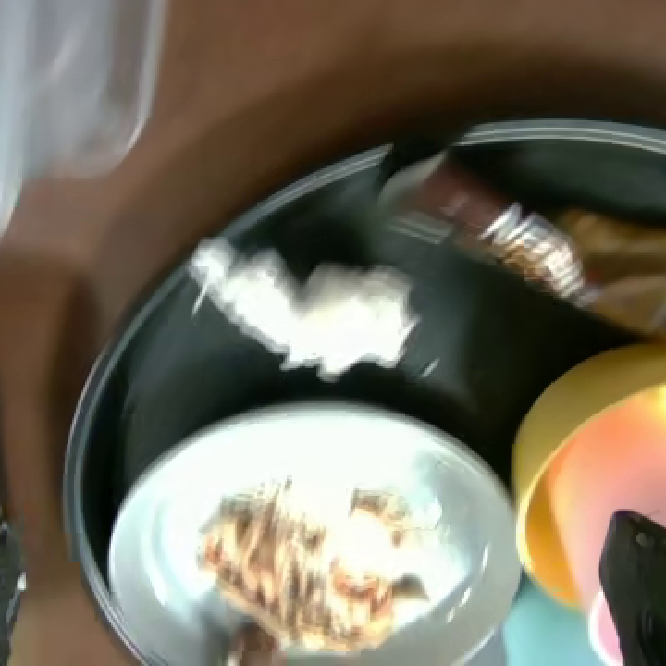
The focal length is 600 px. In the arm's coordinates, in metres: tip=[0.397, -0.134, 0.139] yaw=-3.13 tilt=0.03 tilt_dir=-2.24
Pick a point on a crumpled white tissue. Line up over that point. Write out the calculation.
Crumpled white tissue: at (317, 317)
Spot straight below the gripper: (310, 273)
Error right in the picture ≈ 0.003 m
Error up in the picture ≈ -0.009 m
Picture right, in the arm's axes = (cos(yaw), sin(yaw)) = (cos(-3.13), sin(-3.13)) = (-1.000, -0.012)
Picture up, in the arm's axes = (-sin(yaw), cos(yaw)) = (0.012, -1.000)
Move = error right * picture right + error up * picture up = 0.003 * (-1.000, -0.012) + (-0.009) * (0.012, -1.000) = (-0.003, 0.009) m
Goal = tip + move = (0.397, -0.134) + (-0.003, 0.009) = (0.394, -0.125) m
Length of the move = sqrt((-0.003)^2 + 0.009^2) = 0.009 m
Lined up before the move (within 0.02 m)? 0.009 < 0.02, so yes
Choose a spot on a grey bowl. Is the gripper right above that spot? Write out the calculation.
Grey bowl: at (317, 544)
Spot straight below the gripper: (310, 273)
Error right in the picture ≈ 0.003 m
Error up in the picture ≈ -0.131 m
Picture right, in the arm's axes = (cos(yaw), sin(yaw)) = (cos(-3.13), sin(-3.13)) = (-1.000, -0.012)
Picture up, in the arm's axes = (-sin(yaw), cos(yaw)) = (0.012, -1.000)
Move = error right * picture right + error up * picture up = 0.003 * (-1.000, -0.012) + (-0.131) * (0.012, -1.000) = (-0.005, 0.131) m
Goal = tip + move = (0.397, -0.134) + (-0.005, 0.131) = (0.392, -0.003) m
Length of the move = sqrt((-0.005)^2 + 0.131^2) = 0.131 m
Lined up (within 0.02 m)? 0.131 >= 0.02, so no
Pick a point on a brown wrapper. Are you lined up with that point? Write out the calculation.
Brown wrapper: at (652, 269)
Spot straight below the gripper: (310, 273)
Error right in the picture ≈ 0.119 m
Error up in the picture ≈ 0.005 m
Picture right, in the arm's axes = (cos(yaw), sin(yaw)) = (cos(-3.13), sin(-3.13)) = (-1.000, -0.012)
Picture up, in the arm's axes = (-sin(yaw), cos(yaw)) = (0.012, -1.000)
Move = error right * picture right + error up * picture up = 0.119 * (-1.000, -0.012) + 0.005 * (0.012, -1.000) = (-0.119, -0.006) m
Goal = tip + move = (0.397, -0.134) + (-0.119, -0.006) = (0.278, -0.140) m
Length of the move = sqrt((-0.119)^2 + (-0.006)^2) = 0.119 m
Lined up (within 0.02 m)? 0.119 >= 0.02, so no
